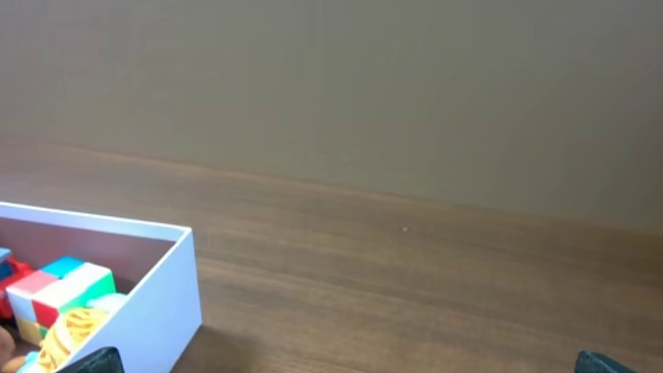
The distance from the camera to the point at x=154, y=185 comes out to 24.7 inches.
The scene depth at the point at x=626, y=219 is 22.1 inches.
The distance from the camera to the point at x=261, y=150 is 26.2 inches.
